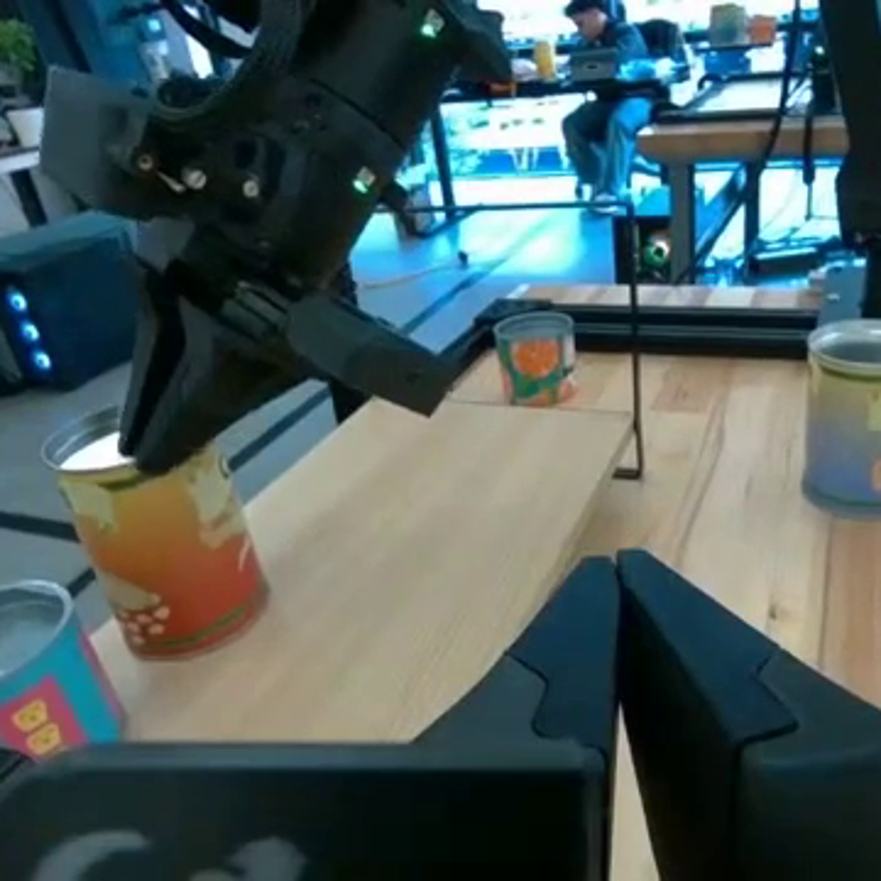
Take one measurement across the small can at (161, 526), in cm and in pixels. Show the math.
Real size ≈ 6.5 cm
Opposite edges: (90, 558), (236, 494)
Size in pixels = √((236 - 90)² + (558 - 494)²) = 159 px
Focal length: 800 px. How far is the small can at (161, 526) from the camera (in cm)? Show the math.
Depth = focal length × real size / size in pixels = 800 × 6.5 / 159 = 32.7 cm
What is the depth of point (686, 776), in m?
0.072
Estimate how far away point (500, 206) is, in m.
4.071
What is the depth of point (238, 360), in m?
0.293
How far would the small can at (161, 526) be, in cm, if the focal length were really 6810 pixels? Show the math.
Depth = focal length × real size / size in pixels = 6810 × 6.5 / 159 = 278.4 cm
